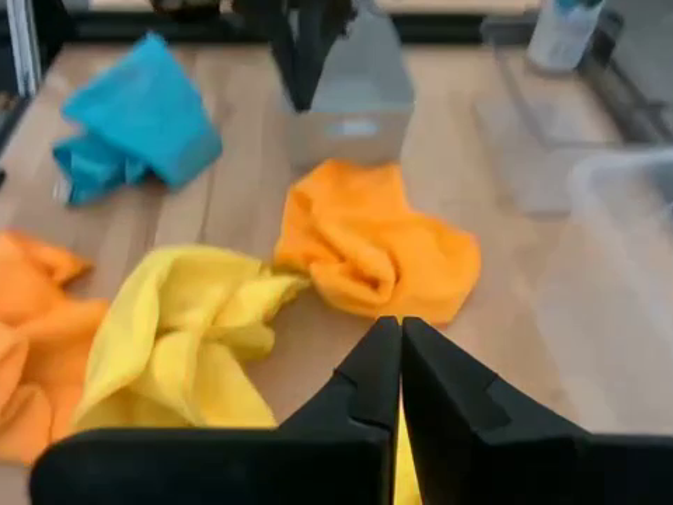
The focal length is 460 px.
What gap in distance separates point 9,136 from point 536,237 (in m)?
0.58

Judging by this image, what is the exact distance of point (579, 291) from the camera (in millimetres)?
329

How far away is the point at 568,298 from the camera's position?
1.135 feet

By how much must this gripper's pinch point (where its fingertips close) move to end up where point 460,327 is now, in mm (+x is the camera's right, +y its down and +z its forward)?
(88, 44, 266)

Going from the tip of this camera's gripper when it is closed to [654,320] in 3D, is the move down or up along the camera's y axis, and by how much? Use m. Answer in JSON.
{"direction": "down", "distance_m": 0.023}

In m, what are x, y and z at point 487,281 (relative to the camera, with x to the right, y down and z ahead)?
(0.137, 0.026, 0.404)

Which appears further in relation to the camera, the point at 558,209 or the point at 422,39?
the point at 422,39

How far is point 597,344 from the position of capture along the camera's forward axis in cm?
31.8

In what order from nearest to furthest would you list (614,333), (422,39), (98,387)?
(98,387)
(614,333)
(422,39)

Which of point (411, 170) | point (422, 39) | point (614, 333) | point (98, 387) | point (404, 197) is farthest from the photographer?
point (422, 39)

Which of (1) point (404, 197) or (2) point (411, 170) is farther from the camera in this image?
(2) point (411, 170)

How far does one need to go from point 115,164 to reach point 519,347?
1.353 ft

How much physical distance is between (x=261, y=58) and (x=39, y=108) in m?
0.28

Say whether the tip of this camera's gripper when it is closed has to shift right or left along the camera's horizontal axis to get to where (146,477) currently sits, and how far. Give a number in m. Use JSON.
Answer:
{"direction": "left", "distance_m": 0.031}

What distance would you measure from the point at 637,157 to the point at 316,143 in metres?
0.28

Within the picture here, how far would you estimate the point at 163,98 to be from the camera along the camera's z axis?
46.9cm

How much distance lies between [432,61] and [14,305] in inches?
22.09

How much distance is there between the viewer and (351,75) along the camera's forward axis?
0.59 m

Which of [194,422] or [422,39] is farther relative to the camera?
[422,39]

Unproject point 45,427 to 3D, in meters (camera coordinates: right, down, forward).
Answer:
(-0.197, 0.119, 0.316)

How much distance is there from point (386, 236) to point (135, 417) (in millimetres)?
231

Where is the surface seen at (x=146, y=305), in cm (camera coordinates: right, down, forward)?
(-12.0, 3.3, 29.3)

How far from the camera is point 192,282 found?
332mm

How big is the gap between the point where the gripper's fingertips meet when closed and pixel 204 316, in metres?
0.21

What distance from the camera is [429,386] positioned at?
0.253ft

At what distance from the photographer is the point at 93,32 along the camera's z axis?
626 mm

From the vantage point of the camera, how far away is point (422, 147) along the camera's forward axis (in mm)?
514
